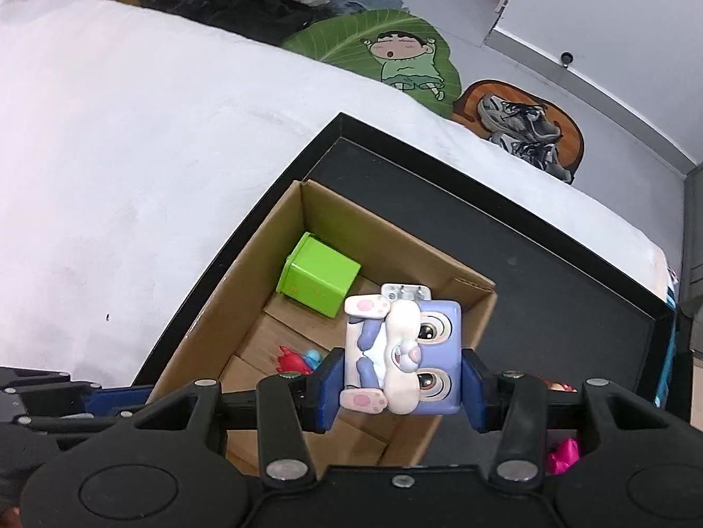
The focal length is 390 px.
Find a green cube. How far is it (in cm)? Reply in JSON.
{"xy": [319, 277], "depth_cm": 27.6}
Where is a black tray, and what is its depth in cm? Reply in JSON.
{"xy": [550, 295], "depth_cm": 36.6}
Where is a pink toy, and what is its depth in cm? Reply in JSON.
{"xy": [563, 453], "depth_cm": 28.8}
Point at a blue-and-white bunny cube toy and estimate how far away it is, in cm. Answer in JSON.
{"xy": [403, 356], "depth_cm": 12.6}
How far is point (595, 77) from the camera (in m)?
1.12
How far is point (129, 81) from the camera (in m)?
0.37
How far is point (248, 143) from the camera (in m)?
0.37
